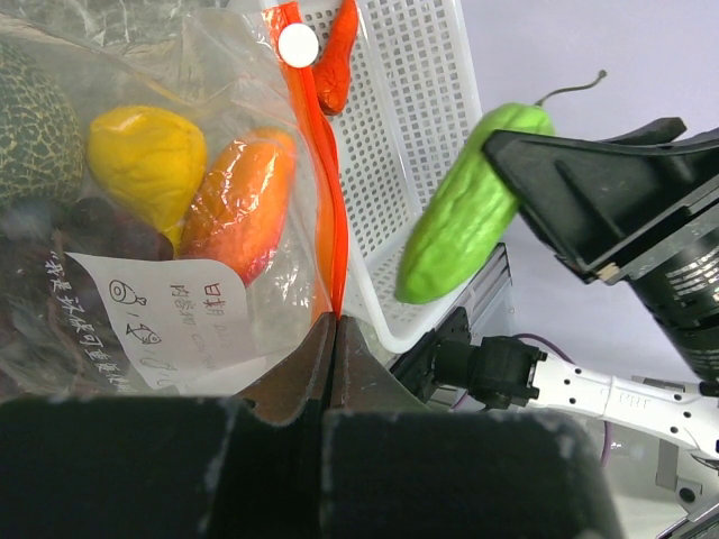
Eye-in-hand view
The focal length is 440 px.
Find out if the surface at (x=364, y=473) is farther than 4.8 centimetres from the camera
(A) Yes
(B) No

(B) No

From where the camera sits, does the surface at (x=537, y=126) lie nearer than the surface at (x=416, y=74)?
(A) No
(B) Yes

(B) Yes

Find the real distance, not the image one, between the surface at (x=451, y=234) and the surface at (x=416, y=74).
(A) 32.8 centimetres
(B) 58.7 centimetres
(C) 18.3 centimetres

(A) 32.8 centimetres

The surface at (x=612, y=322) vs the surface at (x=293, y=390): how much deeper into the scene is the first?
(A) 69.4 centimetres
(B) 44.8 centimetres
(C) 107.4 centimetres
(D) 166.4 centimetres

(A) 69.4 centimetres

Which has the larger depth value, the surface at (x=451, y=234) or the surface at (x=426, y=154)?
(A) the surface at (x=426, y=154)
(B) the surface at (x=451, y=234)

(A) the surface at (x=426, y=154)

